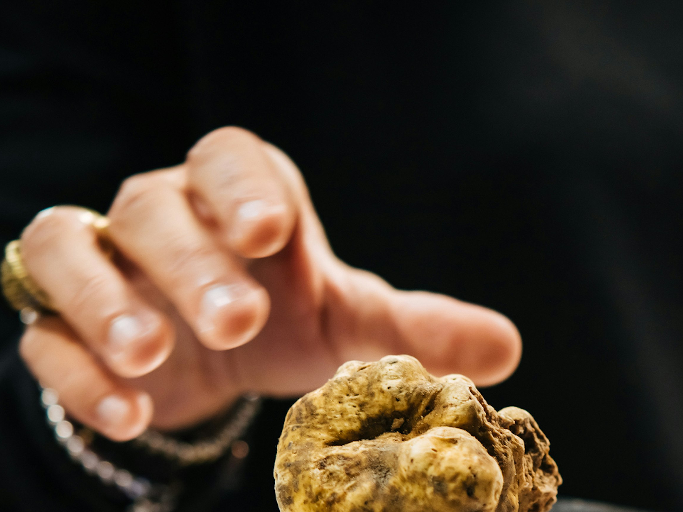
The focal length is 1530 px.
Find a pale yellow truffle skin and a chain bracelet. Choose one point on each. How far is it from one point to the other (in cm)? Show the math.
Pale yellow truffle skin: at (409, 466), depth ≈ 32.7 cm
Chain bracelet: at (151, 444), depth ≈ 47.5 cm
Difference in the image plane ≈ 6.9 cm
Depth difference = 47.5 - 32.7 = 14.8 cm
Straight-line distance = √(difference in the image plane² + depth difference²) = √(6.9² + 14.8²) = 16.3 cm
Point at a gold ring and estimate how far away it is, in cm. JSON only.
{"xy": [25, 283], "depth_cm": 44.1}
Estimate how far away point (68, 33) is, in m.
0.58
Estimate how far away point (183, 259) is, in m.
0.40
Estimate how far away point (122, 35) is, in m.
0.59
